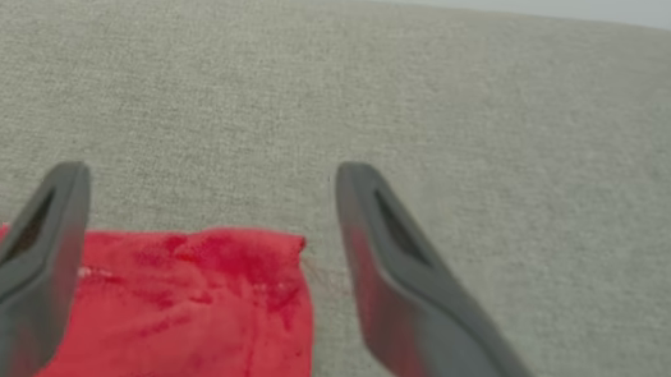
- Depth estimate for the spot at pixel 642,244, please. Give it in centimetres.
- 24.1 cm
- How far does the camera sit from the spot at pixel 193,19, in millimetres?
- 312 mm
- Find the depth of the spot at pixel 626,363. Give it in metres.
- 0.203 m
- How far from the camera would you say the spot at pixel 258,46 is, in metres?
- 0.298 m
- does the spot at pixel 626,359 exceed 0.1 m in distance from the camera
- yes
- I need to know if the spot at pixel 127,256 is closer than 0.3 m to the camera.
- yes
